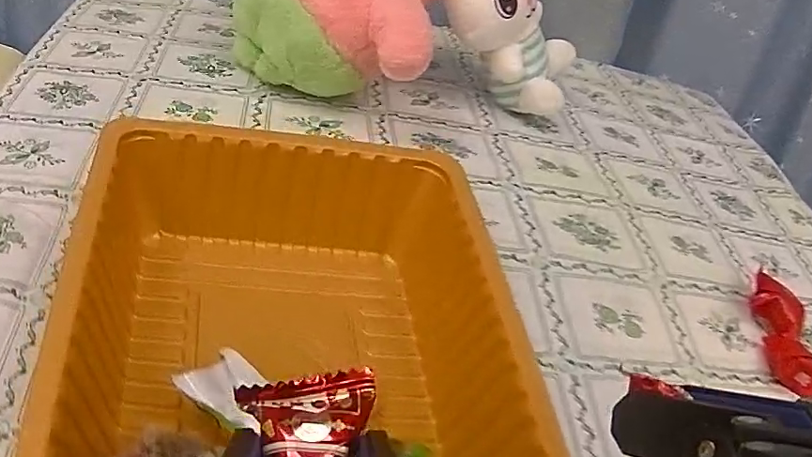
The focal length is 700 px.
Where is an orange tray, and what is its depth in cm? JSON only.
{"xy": [303, 255], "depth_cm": 42.9}
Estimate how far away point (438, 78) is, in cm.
65.8
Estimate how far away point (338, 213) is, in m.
0.427
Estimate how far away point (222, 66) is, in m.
0.597
